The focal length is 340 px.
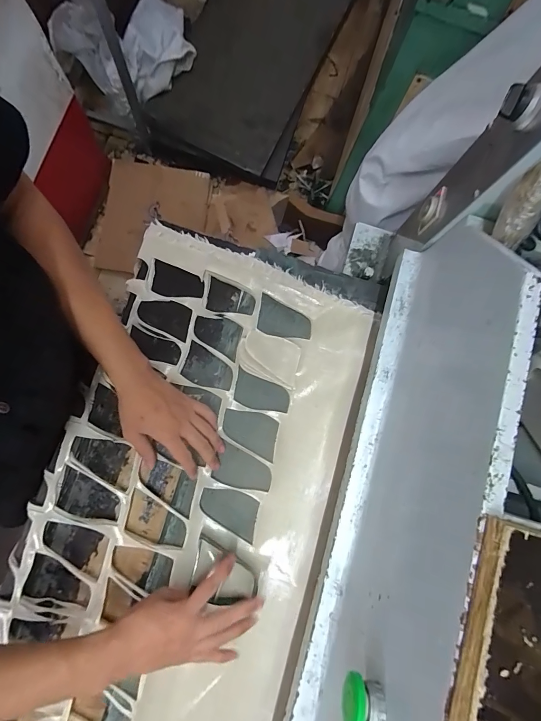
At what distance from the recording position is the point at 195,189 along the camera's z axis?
5.736ft

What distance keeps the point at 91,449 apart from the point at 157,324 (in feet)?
0.699

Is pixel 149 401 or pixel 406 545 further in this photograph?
pixel 406 545

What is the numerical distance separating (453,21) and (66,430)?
3.797 feet

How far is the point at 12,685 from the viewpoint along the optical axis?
325 mm

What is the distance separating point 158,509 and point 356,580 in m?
0.331

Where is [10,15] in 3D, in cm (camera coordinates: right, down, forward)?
(-75.2, -99.9, 97.9)

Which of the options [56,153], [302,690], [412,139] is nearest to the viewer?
[302,690]

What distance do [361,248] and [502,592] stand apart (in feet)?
1.809

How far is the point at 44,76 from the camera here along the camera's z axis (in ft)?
3.783

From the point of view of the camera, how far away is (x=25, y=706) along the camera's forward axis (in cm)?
32.9

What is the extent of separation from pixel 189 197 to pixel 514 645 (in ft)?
6.379

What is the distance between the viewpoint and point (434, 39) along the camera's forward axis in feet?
2.739

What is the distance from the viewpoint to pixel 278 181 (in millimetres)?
1791

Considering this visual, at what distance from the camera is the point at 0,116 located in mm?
302

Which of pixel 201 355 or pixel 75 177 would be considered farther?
pixel 75 177

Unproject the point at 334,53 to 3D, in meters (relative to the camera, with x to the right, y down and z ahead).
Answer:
(0.415, -1.994, 2.200)

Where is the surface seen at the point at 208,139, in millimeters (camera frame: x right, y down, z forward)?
(-303, -1074, 1646)

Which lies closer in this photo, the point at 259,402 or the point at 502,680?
the point at 502,680

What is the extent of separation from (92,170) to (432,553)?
1905 millimetres

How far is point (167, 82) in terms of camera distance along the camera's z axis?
1738 millimetres

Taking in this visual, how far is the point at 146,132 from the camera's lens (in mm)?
1707

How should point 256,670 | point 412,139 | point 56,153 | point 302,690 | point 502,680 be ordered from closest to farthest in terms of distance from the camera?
point 502,680 → point 302,690 → point 256,670 → point 412,139 → point 56,153
